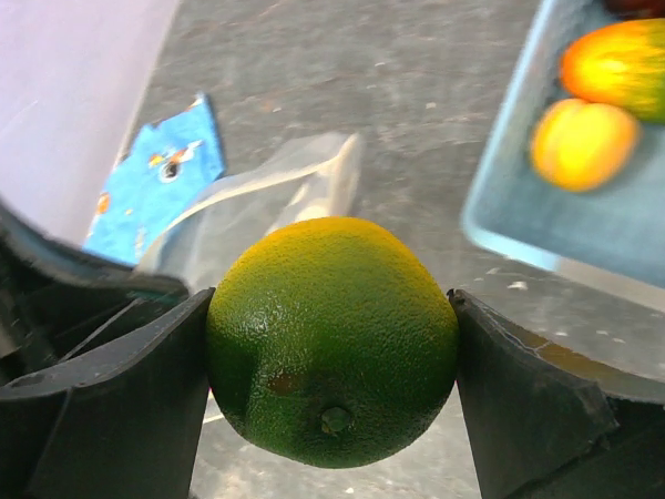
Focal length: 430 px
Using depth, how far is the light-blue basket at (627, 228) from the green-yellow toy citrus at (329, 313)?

The distance is about 11.5 inches.

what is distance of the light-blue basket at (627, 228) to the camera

Around 11.9 inches.

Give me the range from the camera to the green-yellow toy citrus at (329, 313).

I'd estimate 4.1 inches.

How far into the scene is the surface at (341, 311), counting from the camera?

4.2 inches.

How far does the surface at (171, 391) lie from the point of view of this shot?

Estimated at 4.1 inches.

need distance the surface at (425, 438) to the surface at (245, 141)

It comes to 15.0 inches.

